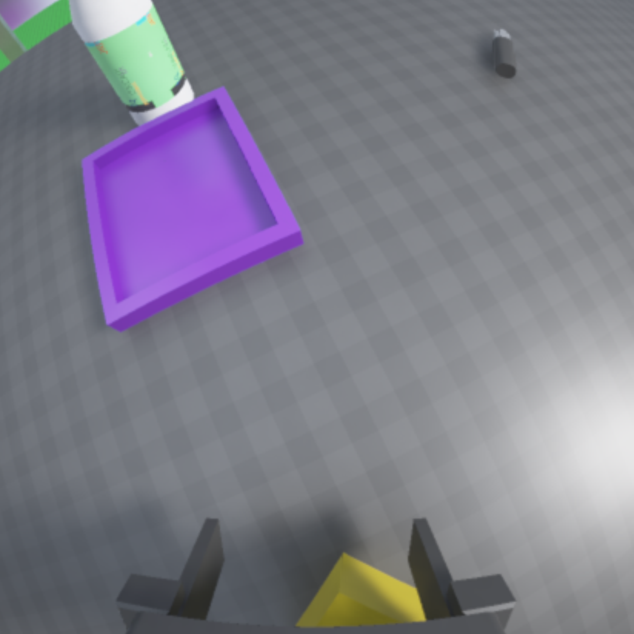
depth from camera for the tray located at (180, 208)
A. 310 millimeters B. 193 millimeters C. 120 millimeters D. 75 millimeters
B
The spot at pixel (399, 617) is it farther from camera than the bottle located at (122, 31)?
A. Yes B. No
B
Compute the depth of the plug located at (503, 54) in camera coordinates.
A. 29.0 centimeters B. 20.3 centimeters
B
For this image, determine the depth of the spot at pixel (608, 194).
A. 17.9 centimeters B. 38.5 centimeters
A
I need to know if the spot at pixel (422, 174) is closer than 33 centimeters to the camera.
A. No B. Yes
B
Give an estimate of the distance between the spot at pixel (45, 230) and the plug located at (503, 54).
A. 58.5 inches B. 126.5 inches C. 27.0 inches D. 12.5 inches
D
